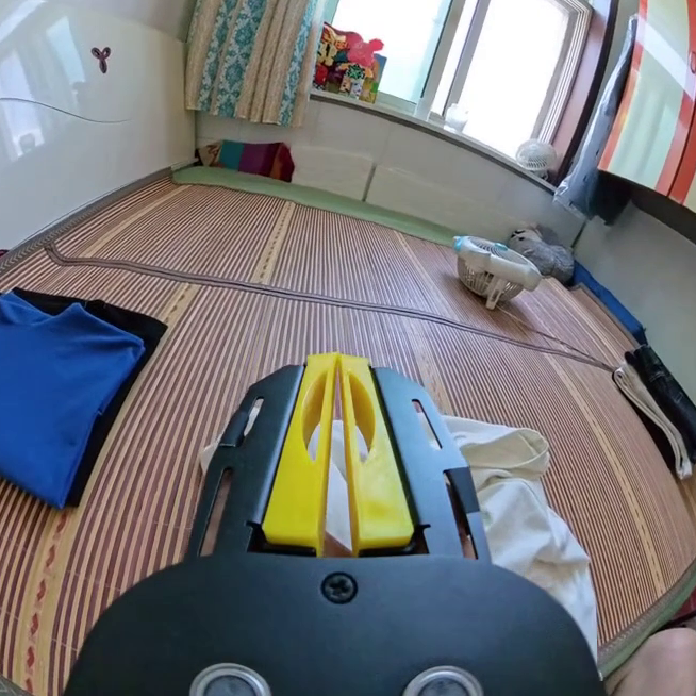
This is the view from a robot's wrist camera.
How far away does pixel [569, 419] sit from the point where this was shot in m? Just the number. -> 0.625
Of pixel [476, 239] and pixel [377, 305], which one is farther from the camera? -> pixel [476, 239]
is pixel [397, 89] behind pixel [226, 369] depth-wise
(yes/no) -> Yes
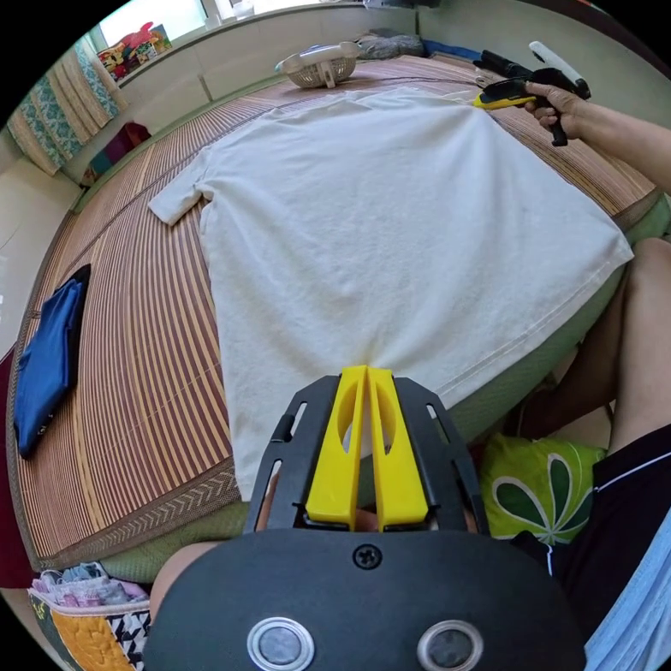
How far away does pixel [555, 252] sit from the point where this was shot in m? Just the number. -> 0.231
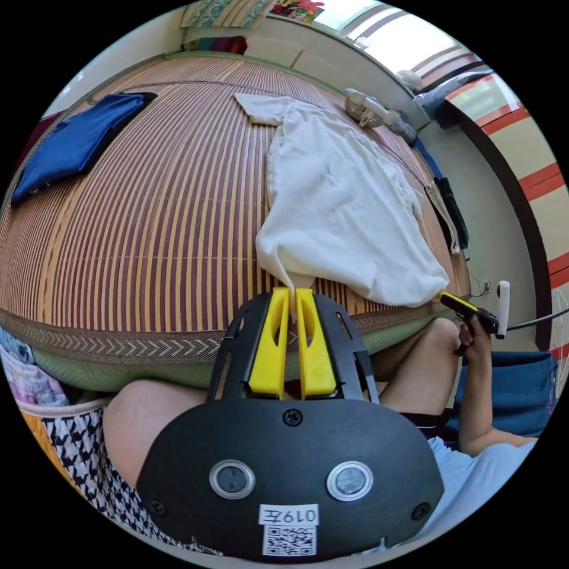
How far away does pixel [185, 308] sit from the point where this was shot in m? Just the number. -> 0.181
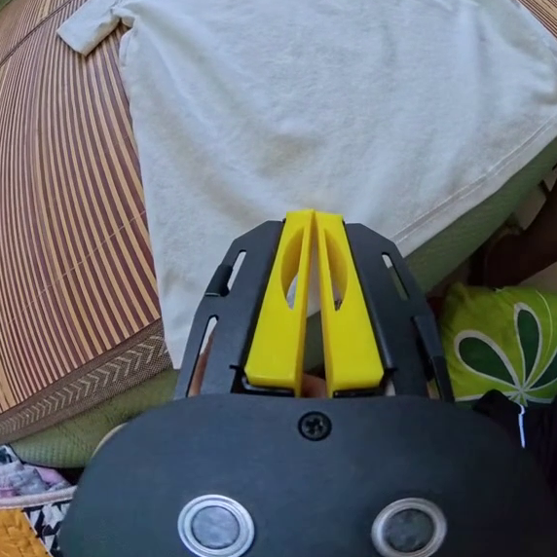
How far away does pixel [179, 295] sit from the point where this was shot in m? Just the number. -> 0.224
